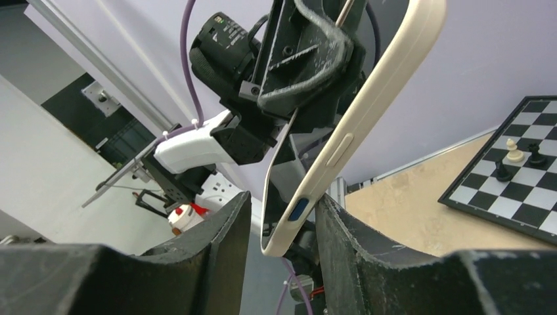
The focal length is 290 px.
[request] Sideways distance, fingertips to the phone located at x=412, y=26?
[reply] Right 38 mm
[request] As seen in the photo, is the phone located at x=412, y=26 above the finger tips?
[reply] Yes
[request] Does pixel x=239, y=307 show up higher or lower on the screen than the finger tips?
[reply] Lower
